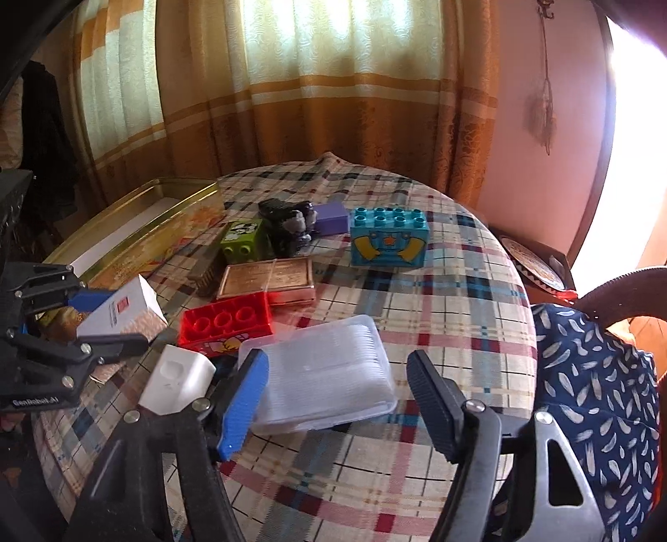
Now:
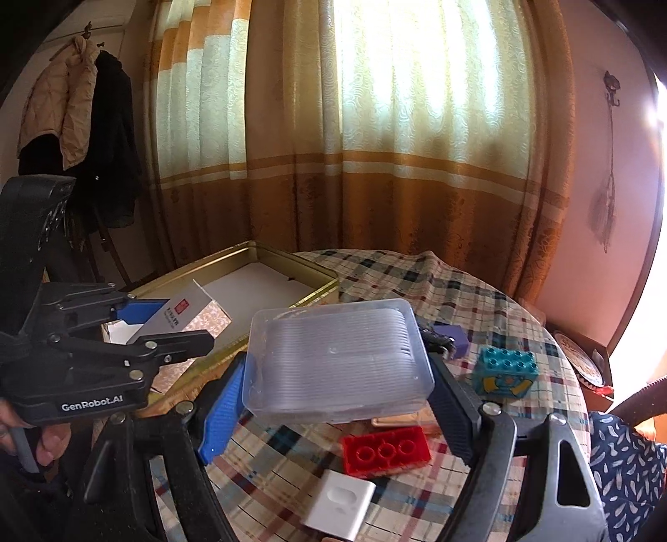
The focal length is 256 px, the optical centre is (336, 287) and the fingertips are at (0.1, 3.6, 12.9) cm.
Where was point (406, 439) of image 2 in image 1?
[245, 306]
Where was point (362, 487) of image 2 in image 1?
[191, 359]
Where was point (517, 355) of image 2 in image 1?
[398, 212]
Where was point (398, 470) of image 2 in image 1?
[234, 340]
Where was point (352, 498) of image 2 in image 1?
[179, 371]
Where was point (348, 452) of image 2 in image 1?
[186, 325]
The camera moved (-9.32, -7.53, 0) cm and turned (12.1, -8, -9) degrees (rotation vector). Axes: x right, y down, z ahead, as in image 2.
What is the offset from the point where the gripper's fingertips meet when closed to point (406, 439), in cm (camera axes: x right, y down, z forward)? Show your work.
Same point in image 1: (245, 306)
Lens distortion: too large to triangulate
Estimated depth ≈ 16.3 cm
Right of the camera ≈ 5.3 cm
Down from the camera ≈ 11.5 cm
From the fingertips = (right, down, depth) - fingertips = (5.3, 11.5, 16.3) - (0.1, 3.6, 12.9) = (5.2, 7.9, 3.4) cm
Between the fingers? no
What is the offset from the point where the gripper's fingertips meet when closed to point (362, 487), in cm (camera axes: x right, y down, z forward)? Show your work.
Same point in image 1: (191, 359)
Lens distortion: too large to triangulate
Estimated depth ≈ 13.0 cm
Right of the camera ≈ 1.7 cm
Down from the camera ≈ 13.2 cm
From the fingertips = (right, down, depth) - fingertips = (1.7, 13.2, 13.0) - (0.1, 3.6, 12.9) = (1.6, 9.6, 0.1) cm
Between the fingers? no
